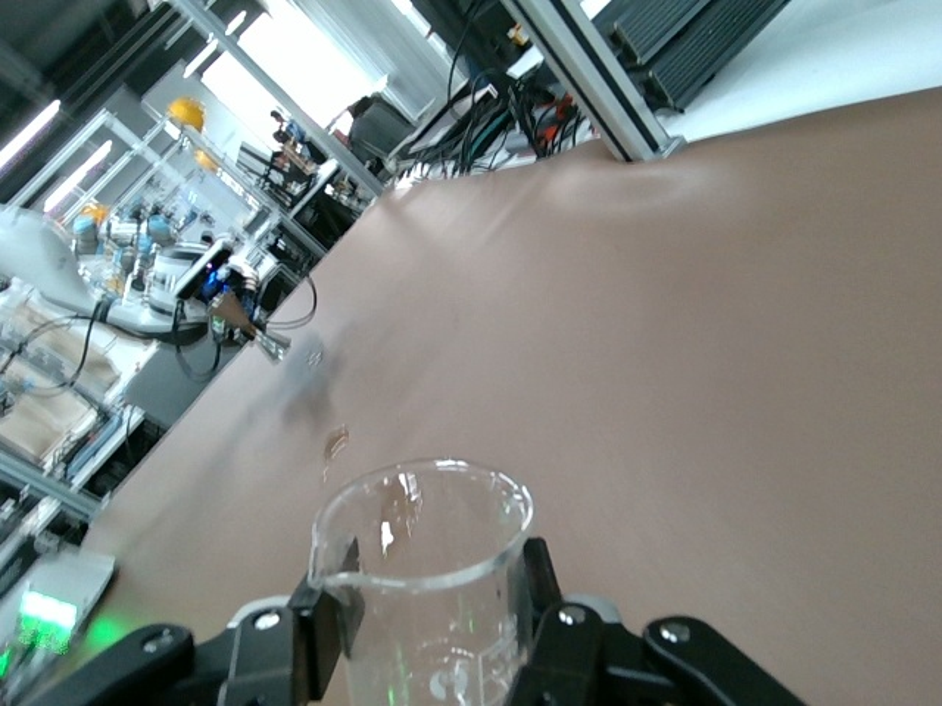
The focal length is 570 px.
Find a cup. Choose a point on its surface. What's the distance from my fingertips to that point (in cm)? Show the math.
Where the fingertips would meet: pixel (437, 562), depth ≈ 16.4 cm
Cup: pixel (433, 596), depth ≈ 12.5 cm
Forward = object depth − fingertip depth = 12.5 − 16.4 = -3.9 cm
Right of the fingertips ≈ 0.2 cm
Down from the fingertips ≈ -0.7 cm
Straight-line distance = √(forward² + right² + down²) = √((-3.9)² + 0.2² + (-0.7)²) = 4.0 cm
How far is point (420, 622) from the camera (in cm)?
12.8
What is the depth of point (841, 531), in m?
0.237
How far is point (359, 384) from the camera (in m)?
0.751
